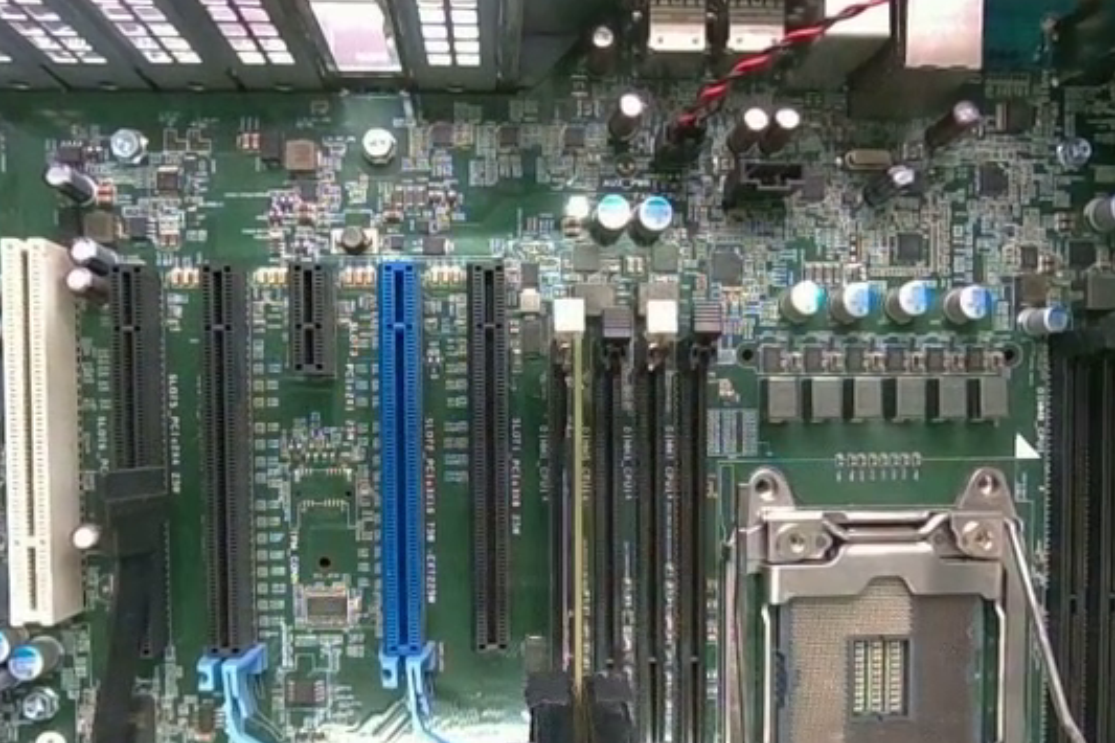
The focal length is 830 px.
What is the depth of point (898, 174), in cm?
18.9
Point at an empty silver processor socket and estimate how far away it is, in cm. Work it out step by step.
Position in the image: (879, 658)
Endpoints: (758, 650), (1026, 650)
Apparent size = 1026 - 758 = 268 px
Actual size ≈ 6.8 cm
Distance from the camera = focal length · actual size / apparent size = 830 · 6.8 / 268 = 21.1 cm
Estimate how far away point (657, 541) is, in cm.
19.9
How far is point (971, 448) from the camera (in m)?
0.203
